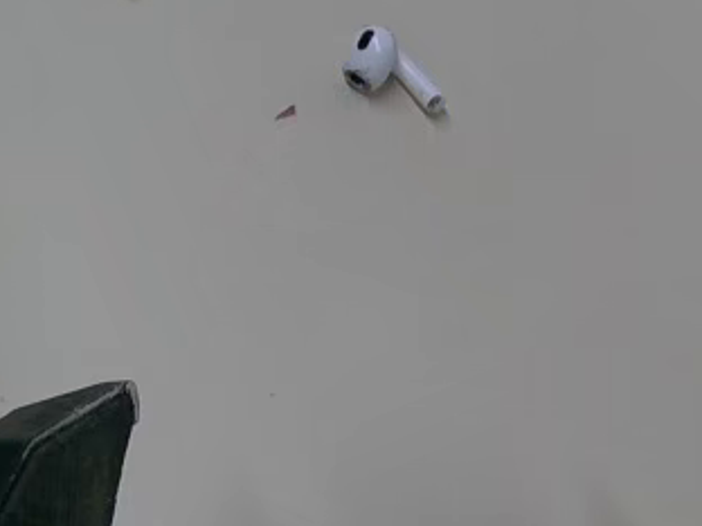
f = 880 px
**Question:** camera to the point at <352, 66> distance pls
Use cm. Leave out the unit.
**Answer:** 24.0

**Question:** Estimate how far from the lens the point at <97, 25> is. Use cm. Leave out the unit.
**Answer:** 25.1

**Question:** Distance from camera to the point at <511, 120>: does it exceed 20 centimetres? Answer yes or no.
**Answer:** yes

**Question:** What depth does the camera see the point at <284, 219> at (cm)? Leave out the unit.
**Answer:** 22.7

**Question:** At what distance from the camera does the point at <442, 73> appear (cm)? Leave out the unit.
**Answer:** 25.1

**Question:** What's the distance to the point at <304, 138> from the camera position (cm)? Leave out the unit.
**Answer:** 23.8

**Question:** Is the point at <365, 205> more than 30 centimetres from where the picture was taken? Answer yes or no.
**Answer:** no

